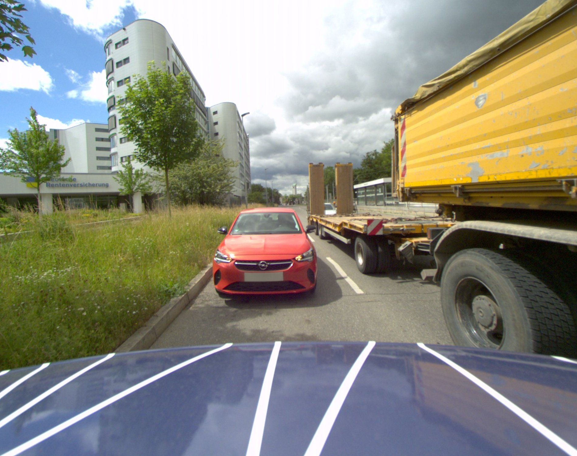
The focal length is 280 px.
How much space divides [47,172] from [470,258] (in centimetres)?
2168

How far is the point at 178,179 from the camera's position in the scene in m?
19.7

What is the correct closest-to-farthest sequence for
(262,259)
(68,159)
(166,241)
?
(262,259) < (166,241) < (68,159)

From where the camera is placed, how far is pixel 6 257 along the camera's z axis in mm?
5801

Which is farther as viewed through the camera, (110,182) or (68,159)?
(110,182)

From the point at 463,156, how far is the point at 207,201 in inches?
837

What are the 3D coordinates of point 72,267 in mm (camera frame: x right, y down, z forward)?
(-3884, 711, 4938)

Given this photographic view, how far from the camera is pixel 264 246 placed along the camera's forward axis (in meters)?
4.76

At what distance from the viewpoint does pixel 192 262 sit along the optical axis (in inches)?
240

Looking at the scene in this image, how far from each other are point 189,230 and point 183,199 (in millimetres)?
13365

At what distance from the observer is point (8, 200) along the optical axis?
128 feet

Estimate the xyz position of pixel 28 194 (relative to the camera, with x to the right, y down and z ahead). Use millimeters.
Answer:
(-31865, -4041, 32627)

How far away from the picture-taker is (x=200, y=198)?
20151 mm

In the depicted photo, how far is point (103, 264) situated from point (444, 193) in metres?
5.24

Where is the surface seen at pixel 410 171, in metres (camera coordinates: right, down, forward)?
(1.42, -0.67, 3.26)

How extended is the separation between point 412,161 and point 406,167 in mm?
155

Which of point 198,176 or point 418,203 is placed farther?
point 198,176

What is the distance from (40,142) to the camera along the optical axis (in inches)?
605

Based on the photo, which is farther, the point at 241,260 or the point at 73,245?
the point at 73,245

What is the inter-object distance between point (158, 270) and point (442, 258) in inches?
167

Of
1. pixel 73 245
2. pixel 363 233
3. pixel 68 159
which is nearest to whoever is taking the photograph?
pixel 363 233

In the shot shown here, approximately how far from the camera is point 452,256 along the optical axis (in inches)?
112

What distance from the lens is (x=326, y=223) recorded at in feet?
31.3
